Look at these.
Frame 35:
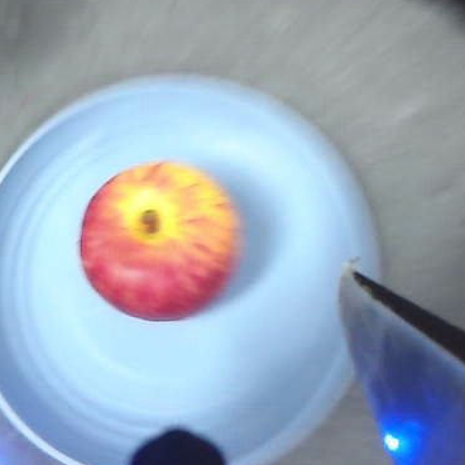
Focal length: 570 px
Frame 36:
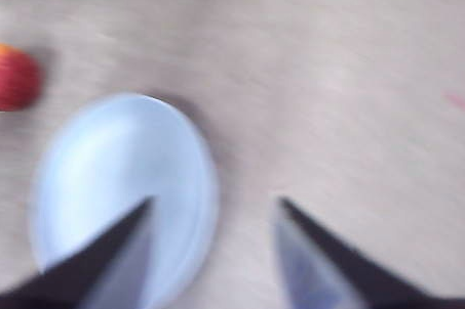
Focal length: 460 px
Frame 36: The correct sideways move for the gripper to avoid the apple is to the right.
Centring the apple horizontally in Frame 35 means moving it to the right.
